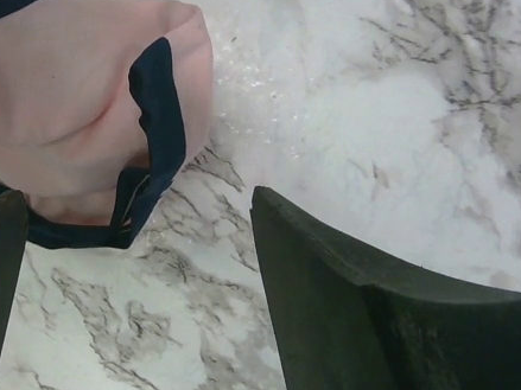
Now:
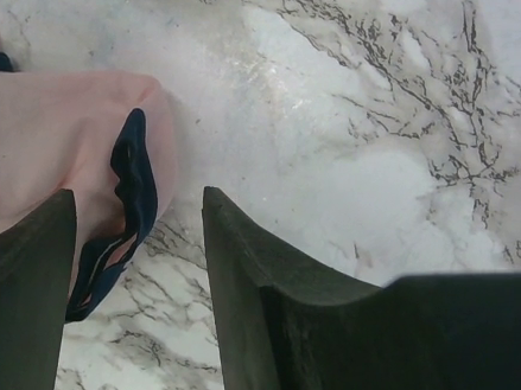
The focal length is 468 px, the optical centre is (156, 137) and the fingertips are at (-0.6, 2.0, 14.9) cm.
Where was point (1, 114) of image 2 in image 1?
[53, 34]
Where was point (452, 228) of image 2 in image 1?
[463, 150]
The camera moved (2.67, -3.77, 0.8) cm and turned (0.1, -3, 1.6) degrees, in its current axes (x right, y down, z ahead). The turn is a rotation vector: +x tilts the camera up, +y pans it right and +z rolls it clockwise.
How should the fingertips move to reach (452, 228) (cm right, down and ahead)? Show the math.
In image 1: (463, 150)
Lens distortion: small
Without the rotation = (463, 150) rotated by (-0.1, 3, -1.6) degrees = (500, 142)
Shift in y = 142 - 228 = -86 px
Pixels from centre = 142 - 137 = 5 px
Depth = (focal length * move down - pixels from centre * move ahead) / shift = (468 * (-3.77) - 5 * 0.8) / (-86) = (-1764.36 - 4) / (-86) = -1768.36 / (-86) = 20.6 cm
Right of the camera: about 13.3 cm
Down from the camera: about 4.0 cm
From the fingertips = (right, down, depth) - fingertips = (13.3, 4.0, 20.6) - (-0.6, 2.0, 14.9) = (13.9, 2.0, 5.7) cm
Between the fingers? no
